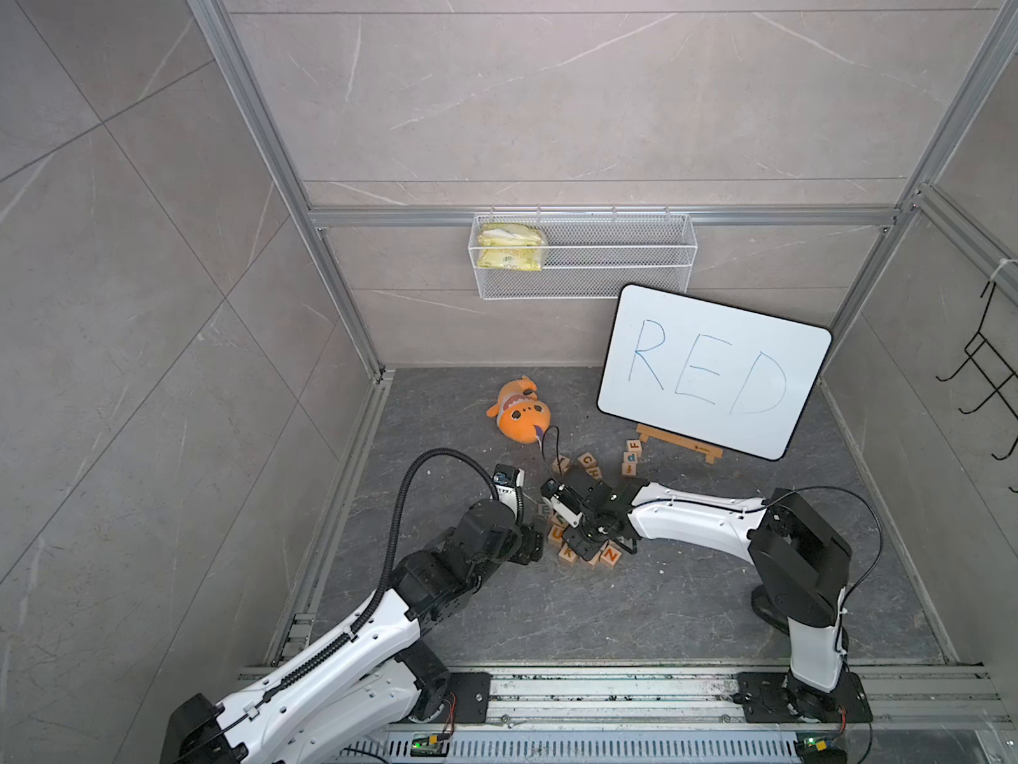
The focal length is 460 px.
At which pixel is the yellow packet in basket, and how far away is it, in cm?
(516, 247), 89.4 cm
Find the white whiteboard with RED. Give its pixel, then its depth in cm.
(676, 364), 97.3 cm
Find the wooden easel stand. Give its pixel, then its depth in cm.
(711, 452), 101.4 cm
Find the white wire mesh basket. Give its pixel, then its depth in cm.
(538, 253), 89.4 cm
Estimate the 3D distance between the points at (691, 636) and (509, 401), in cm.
59.4
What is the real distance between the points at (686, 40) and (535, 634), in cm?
101.1
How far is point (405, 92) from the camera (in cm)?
77.8
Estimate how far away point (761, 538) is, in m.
0.489
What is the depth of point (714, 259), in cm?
102.2
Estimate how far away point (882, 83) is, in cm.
77.8
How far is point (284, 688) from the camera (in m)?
0.440
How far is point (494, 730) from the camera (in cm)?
72.7
